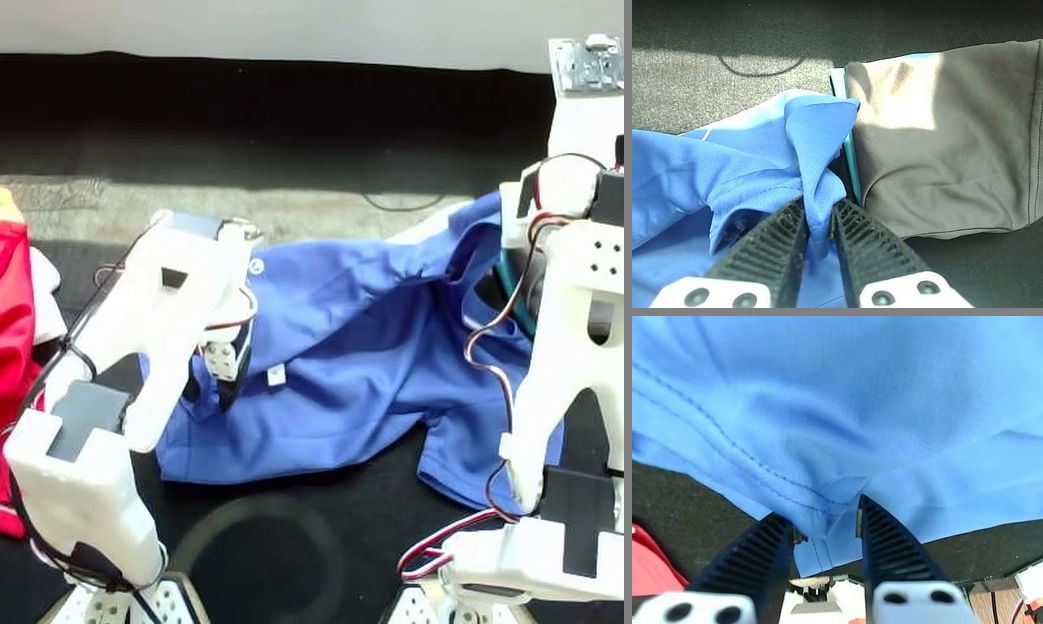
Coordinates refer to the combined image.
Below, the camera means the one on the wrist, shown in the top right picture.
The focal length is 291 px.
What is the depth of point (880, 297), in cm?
7.6
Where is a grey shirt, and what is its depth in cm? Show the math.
Position in the image: (940, 142)
Opposite edges: (943, 51), (965, 234)
Span in the image = √((965 − 943)² + (234 − 51)²) = 184 px
Real span ≈ 15.1 cm
Depth = focal length × real span ÷ span in the image = 291 × 15.1 ÷ 184 = 23.9 cm
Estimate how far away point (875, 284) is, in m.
0.078
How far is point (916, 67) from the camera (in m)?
0.251
